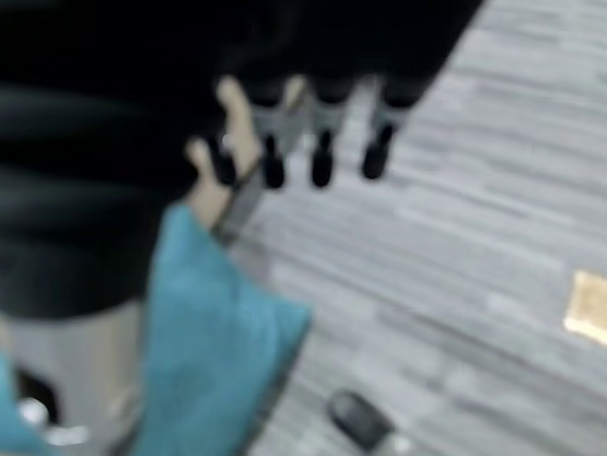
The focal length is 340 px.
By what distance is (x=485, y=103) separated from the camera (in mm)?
849

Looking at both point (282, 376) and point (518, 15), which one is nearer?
point (282, 376)

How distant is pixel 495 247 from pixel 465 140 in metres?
0.274

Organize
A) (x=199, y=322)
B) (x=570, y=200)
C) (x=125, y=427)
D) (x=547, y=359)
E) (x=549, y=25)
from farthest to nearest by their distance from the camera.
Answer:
(x=549, y=25) → (x=570, y=200) → (x=547, y=359) → (x=199, y=322) → (x=125, y=427)

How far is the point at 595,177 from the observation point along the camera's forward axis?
2.368 ft

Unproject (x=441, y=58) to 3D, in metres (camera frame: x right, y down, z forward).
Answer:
(0.036, -0.044, 0.092)

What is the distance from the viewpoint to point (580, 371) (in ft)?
1.848

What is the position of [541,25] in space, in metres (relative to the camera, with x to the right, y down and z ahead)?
(0.641, -0.544, 0.942)

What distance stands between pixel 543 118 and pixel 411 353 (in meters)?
0.629

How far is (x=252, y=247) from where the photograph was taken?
2.482ft

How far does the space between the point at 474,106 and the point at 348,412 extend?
750mm

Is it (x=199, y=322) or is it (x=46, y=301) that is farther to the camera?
(x=199, y=322)

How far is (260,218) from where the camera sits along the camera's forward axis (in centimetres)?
78.9

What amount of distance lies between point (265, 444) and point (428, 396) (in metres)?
0.287

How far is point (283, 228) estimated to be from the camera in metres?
0.769

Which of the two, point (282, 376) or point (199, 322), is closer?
point (199, 322)

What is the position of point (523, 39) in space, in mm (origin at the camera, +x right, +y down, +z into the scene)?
(582, -497, 928)

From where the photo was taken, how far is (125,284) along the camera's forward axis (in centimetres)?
7.3

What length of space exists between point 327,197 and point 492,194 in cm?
35.0

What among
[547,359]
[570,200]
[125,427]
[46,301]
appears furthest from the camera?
[570,200]

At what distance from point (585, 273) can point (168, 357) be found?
0.722 m

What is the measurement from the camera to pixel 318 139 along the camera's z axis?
0.498 feet

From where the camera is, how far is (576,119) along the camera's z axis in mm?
792
